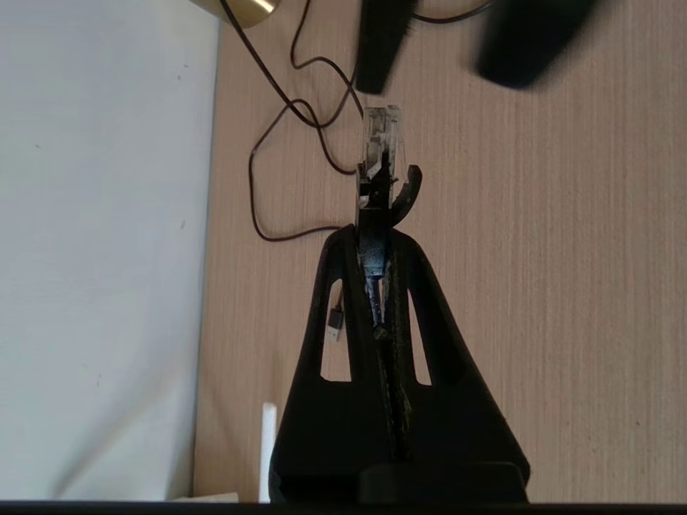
<question>How far from the camera would you say point (84, 27) is? Use inches. Number only.</question>
<answer>17.0</answer>
<question>Point (464, 318) — depth? Use inches. Number only.</question>
<answer>15.5</answer>
<question>Looking at this photo, what's the depth of point (590, 370)? Use inches. Number only.</question>
<answer>13.2</answer>
<question>Of point (147, 187) and point (278, 74), which one is farther from the camera?</question>
<answer>point (278, 74)</answer>
<question>Calculate the distance from point (147, 187) to point (225, 199). Use inches. Number only.</question>
<answer>4.0</answer>
